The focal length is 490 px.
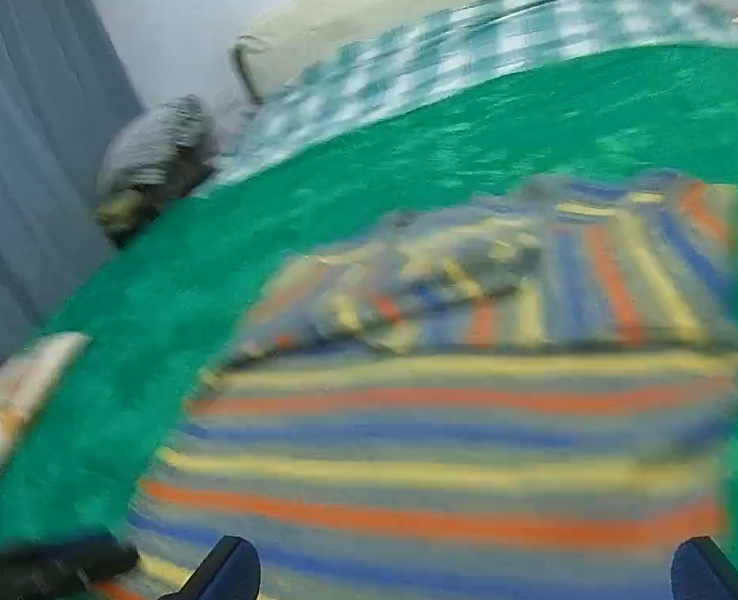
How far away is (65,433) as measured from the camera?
1.583 feet

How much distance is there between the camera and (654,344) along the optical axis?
8.88 inches

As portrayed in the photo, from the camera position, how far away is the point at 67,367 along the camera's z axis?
0.692 metres

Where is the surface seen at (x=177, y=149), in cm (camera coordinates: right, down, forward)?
(-93.8, -75.2, 220.4)

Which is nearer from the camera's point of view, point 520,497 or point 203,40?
point 520,497

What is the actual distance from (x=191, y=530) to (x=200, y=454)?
6.6 centimetres

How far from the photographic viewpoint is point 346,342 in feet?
1.138

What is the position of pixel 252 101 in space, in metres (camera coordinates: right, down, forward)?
(-0.552, -0.905, 2.081)

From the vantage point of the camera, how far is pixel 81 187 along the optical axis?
6.853 ft

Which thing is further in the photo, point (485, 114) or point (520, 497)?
point (485, 114)

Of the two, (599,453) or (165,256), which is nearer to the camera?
(599,453)

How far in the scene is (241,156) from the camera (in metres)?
1.827

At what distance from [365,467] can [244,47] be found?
2096 mm

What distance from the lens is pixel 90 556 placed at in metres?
0.247

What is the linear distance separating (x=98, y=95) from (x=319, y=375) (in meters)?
2.553

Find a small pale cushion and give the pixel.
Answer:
(19,386)

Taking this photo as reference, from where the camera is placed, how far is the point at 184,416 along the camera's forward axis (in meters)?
0.373

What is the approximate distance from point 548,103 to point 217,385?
584mm
